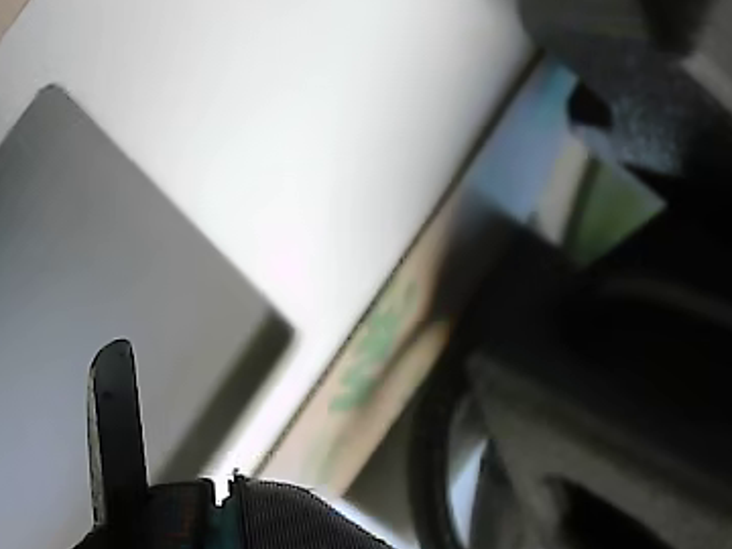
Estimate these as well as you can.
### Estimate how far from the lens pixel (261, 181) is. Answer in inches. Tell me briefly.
Pixel (261, 181) is at a depth of 6.8 in.

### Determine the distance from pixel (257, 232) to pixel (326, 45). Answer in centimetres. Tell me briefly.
Taking depth into account, pixel (257, 232) and pixel (326, 45) are 2.6 cm apart.

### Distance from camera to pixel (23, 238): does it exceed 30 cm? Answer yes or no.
no

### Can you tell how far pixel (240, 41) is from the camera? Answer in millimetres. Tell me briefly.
The depth of pixel (240, 41) is 154 mm.

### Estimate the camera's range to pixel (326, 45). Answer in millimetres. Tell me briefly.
Pixel (326, 45) sits 169 mm from the camera.

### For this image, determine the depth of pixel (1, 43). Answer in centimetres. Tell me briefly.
From the lens, pixel (1, 43) is about 12.2 cm away.

